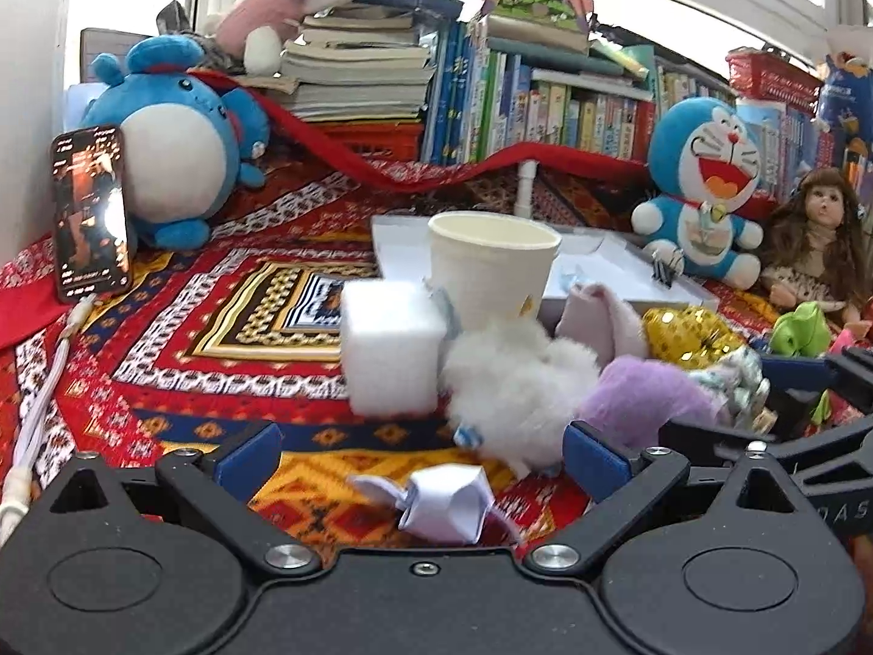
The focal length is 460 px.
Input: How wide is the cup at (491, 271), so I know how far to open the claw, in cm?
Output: About 6.5 cm across.
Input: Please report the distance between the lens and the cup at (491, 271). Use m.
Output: I'd estimate 0.229 m.
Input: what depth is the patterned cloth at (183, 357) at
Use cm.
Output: Roughly 27.1 cm.
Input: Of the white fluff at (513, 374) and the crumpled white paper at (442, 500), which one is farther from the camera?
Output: The white fluff is the farther one.
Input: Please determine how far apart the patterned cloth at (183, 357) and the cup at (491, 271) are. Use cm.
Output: ~20.4 cm
